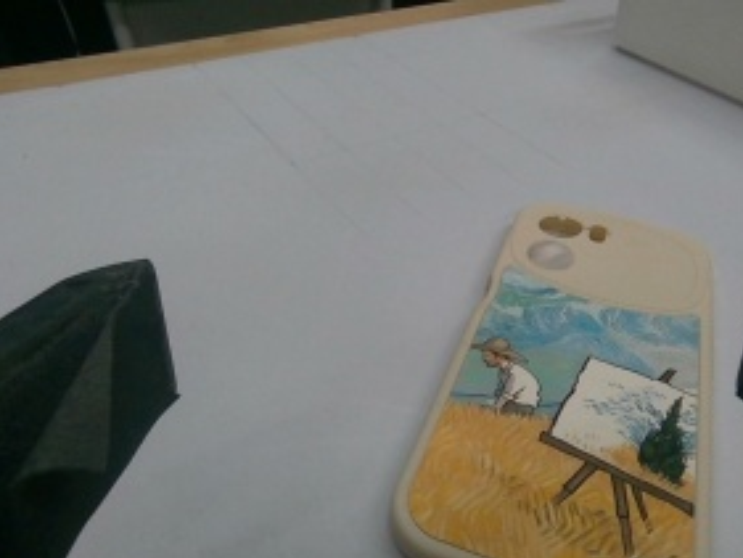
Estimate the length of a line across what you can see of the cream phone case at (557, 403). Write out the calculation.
Physical size ≈ 8.1 cm
Edge pixels: (451, 365), (710, 459)
Size in pixels = √((710 − 451)² + (459 − 365)²) = 276 px
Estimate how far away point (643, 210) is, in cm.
27.8
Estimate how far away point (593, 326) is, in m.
0.201
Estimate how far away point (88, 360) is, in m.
0.066
